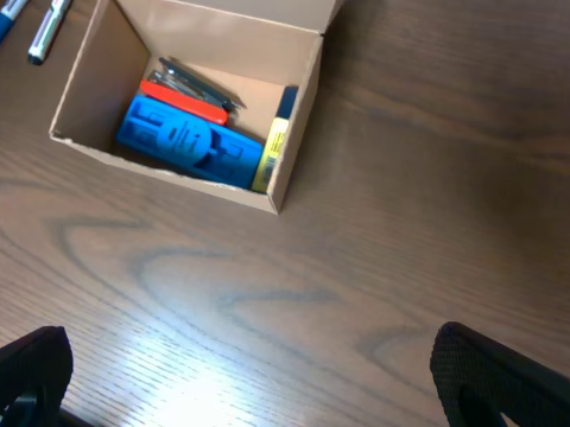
Measured left/right from the fingertips, the red highlighter sits 5.4 cm left.
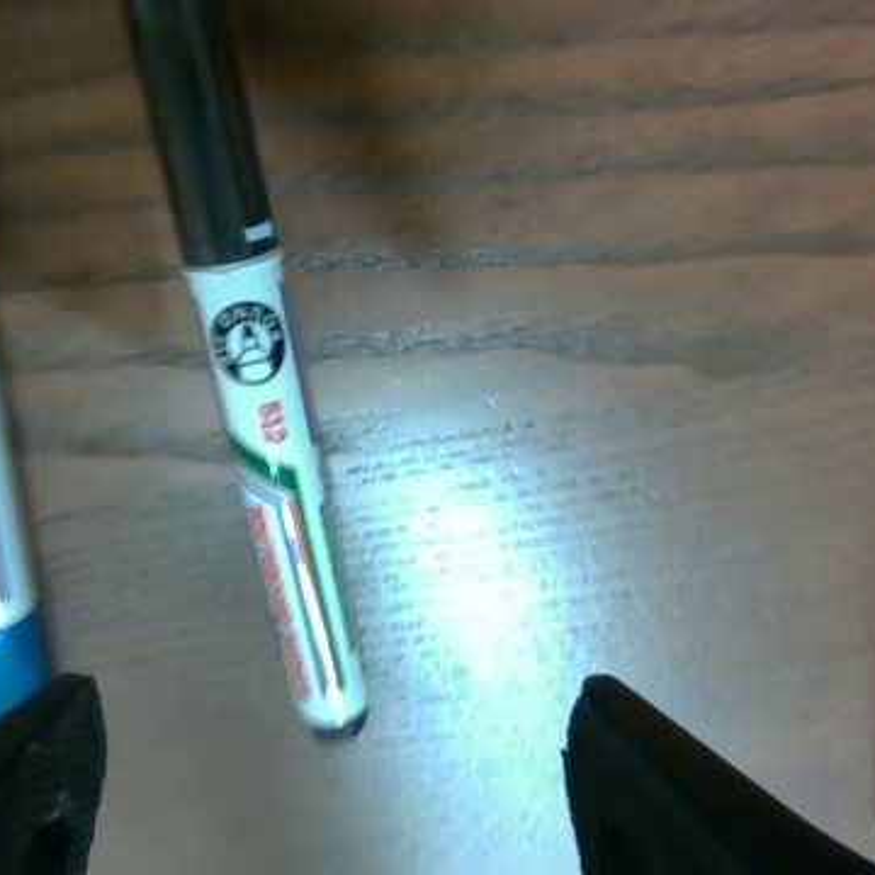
Measured left/right from the fingertips, the marker seen at (185,52) sits 1.8 cm left.
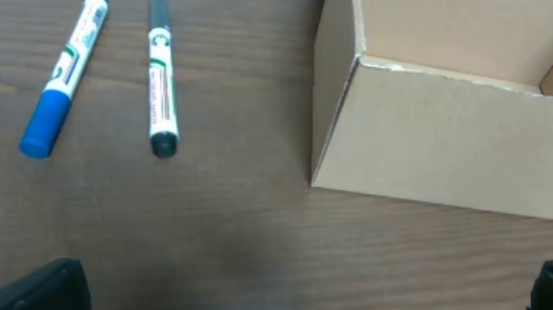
Measured left/right from the fingertips, the marker seen at (54,106) sits 13.9 cm left.
